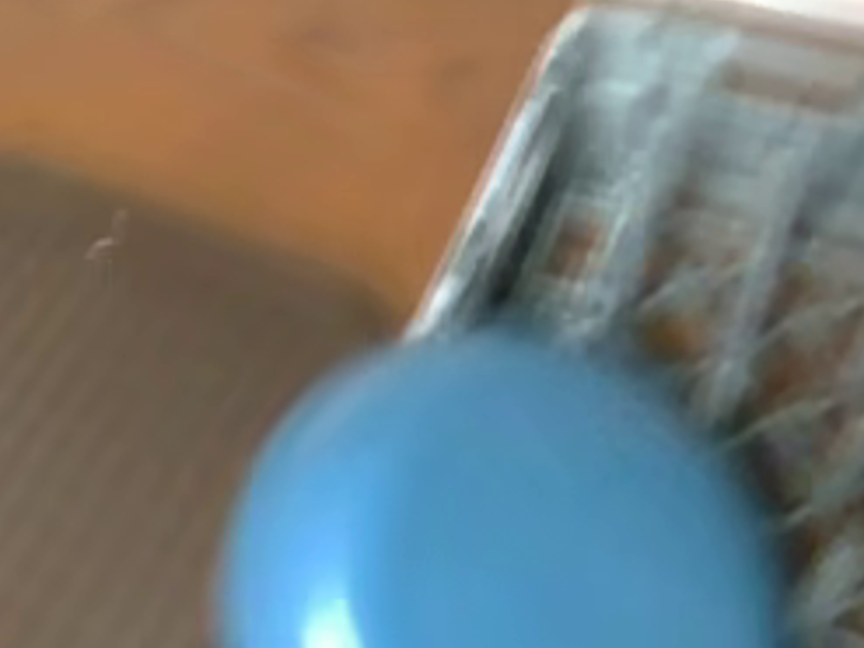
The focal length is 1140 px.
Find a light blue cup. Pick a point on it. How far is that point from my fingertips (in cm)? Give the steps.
Where the fingertips would meet: pixel (350, 631), depth ≈ 9.5 cm
Light blue cup: pixel (498, 607), depth ≈ 34.5 cm
Forward = object depth − fingertip depth = 34.5 − 9.5 = 25.0 cm
Right of the fingertips ≈ 4.4 cm
Down from the fingertips ≈ 8.5 cm
Total distance = √(forward² + right² + down²) = √(25.0² + 4.4² + 8.5²) = 26.8 cm
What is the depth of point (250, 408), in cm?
52.8
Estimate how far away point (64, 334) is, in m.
0.566
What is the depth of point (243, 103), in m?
0.648
